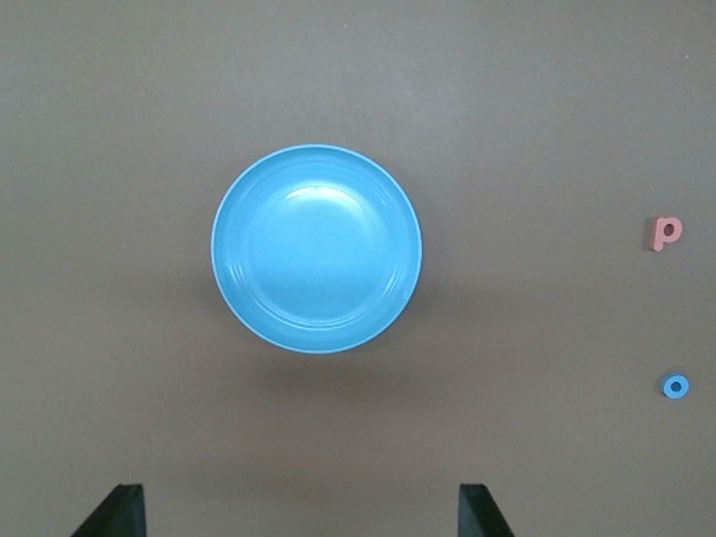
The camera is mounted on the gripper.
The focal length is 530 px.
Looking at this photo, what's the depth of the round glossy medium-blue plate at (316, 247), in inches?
approx. 20.4 in
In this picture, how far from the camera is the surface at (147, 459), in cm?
approx. 55.5 cm
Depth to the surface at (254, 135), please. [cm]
approx. 50.5 cm
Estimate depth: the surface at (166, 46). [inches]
approx. 19.3 in
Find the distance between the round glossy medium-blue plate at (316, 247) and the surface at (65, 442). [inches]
approx. 13.7 in
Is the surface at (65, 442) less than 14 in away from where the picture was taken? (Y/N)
N
